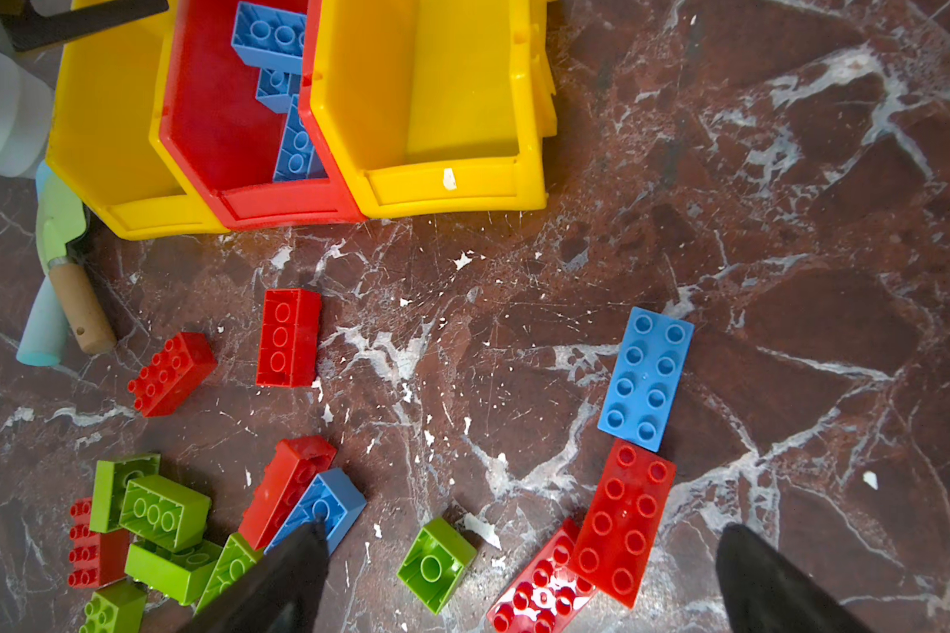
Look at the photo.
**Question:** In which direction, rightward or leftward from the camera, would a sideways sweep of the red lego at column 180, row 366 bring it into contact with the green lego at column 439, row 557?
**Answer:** rightward

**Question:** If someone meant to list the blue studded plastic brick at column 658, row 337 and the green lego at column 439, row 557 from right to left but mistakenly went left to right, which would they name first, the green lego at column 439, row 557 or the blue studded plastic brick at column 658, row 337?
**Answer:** the green lego

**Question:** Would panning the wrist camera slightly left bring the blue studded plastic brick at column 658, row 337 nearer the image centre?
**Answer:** no

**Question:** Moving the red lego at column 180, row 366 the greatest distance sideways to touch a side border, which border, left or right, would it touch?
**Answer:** right

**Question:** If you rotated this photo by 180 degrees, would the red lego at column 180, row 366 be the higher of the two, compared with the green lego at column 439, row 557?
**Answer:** no

